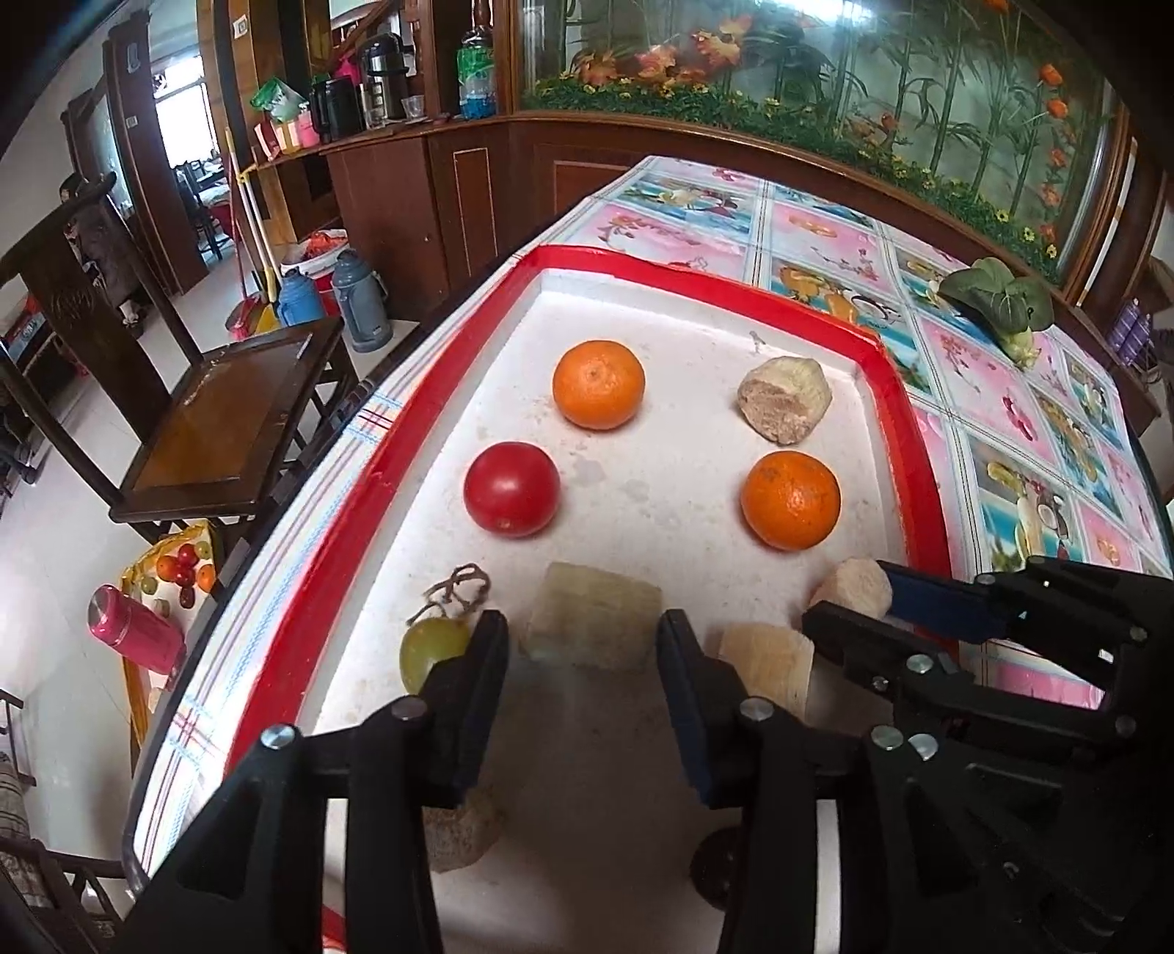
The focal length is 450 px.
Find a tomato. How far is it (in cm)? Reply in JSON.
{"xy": [511, 481], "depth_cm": 13.5}
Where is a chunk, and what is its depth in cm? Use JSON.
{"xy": [784, 395], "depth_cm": 15.8}
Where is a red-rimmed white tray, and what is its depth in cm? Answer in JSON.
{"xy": [605, 823], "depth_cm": 10.4}
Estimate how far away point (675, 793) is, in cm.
10.9
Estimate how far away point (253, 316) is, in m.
1.439
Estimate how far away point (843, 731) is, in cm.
11.6
